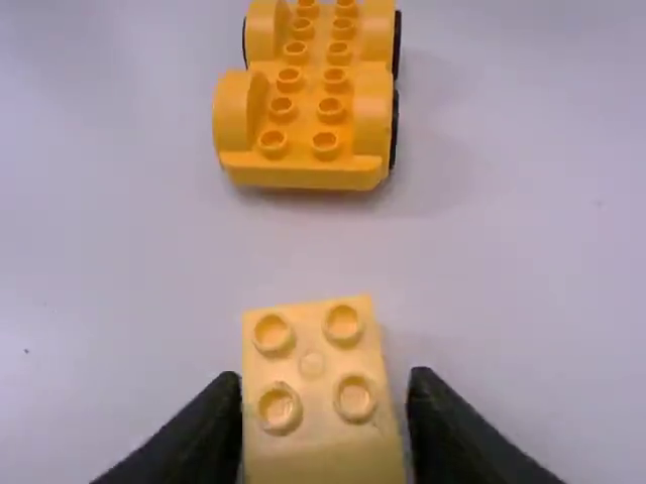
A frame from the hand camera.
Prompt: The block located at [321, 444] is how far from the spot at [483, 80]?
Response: Just about 15.7 cm.

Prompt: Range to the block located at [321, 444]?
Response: About 7.9 cm from the camera.

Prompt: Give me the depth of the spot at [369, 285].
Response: Looks like 12.0 cm.

